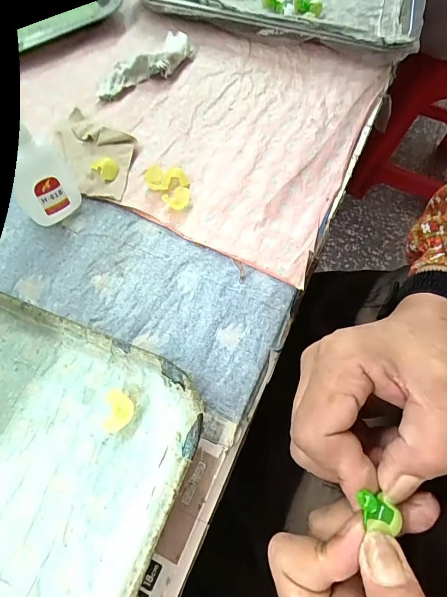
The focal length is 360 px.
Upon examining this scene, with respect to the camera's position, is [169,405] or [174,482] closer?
[174,482]

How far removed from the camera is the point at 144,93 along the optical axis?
14.06 inches

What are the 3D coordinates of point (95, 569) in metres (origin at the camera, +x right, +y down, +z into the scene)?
(-0.069, 0.146, 0.194)

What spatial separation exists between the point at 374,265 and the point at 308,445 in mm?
1029

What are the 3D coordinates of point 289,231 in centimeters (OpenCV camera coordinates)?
(5.5, -5.6, 30.1)

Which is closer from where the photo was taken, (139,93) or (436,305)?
(436,305)

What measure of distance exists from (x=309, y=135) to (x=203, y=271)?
0.174 m

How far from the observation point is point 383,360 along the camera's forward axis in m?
0.179

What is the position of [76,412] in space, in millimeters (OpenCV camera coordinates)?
(-93, 72, 228)

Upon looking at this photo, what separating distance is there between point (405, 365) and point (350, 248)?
0.987 m

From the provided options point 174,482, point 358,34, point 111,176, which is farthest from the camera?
point 358,34

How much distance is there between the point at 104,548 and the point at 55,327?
0.131m

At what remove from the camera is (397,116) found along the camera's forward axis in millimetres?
801

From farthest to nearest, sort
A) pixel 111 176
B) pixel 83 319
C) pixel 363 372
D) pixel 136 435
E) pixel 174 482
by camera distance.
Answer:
pixel 111 176
pixel 83 319
pixel 136 435
pixel 174 482
pixel 363 372

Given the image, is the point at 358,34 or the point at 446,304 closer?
the point at 446,304

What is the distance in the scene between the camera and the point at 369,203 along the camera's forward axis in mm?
1132

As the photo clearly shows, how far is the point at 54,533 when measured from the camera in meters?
0.202

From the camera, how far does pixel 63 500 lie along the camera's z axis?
0.208 m

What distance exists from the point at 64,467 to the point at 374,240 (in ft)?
3.586

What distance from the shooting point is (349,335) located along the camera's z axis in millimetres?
186

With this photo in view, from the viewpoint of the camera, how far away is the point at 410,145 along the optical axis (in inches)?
46.53

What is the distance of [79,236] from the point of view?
0.285 meters

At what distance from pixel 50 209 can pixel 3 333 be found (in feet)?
0.321
